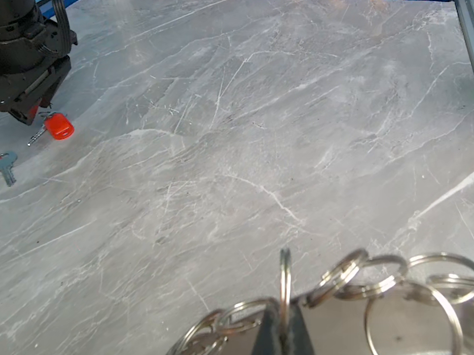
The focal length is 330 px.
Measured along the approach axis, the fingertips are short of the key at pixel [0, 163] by 9 in.
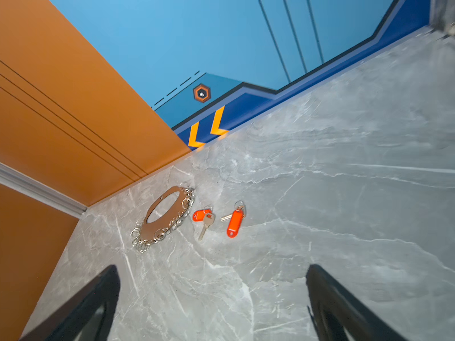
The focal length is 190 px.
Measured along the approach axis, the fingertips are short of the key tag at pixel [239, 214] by 8 in.
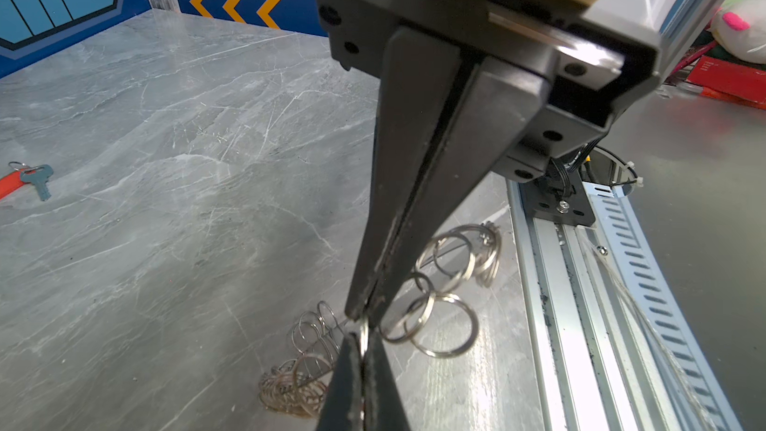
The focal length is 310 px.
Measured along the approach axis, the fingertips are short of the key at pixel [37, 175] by 9 in.
